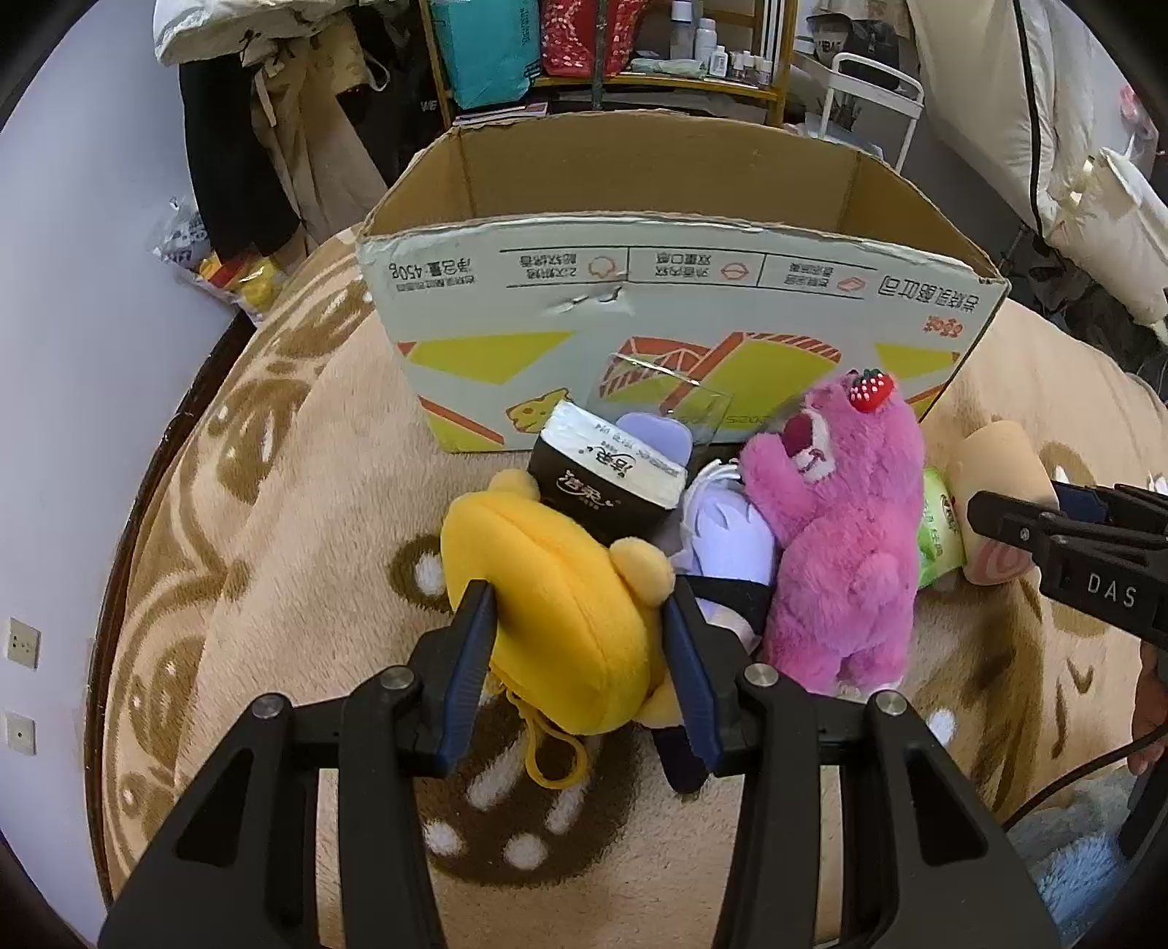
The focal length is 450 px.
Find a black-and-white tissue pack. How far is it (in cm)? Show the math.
Location: (605, 485)
Opposite edges: (536, 441), (667, 518)
Apparent span = √((667 − 536)² + (518 − 441)²) = 152 px
True span ≈ 4.4 cm
Depth = focal length × true span / apparent span = 450 × 4.4 / 152 = 13.0 cm
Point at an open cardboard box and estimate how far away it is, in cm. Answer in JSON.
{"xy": [678, 291], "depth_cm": 12.6}
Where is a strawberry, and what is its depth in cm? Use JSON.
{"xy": [839, 540], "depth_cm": 11.4}
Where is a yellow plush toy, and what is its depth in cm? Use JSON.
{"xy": [554, 598], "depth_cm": 9.9}
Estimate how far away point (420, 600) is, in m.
0.17
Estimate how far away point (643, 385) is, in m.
0.17
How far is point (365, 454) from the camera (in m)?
0.21
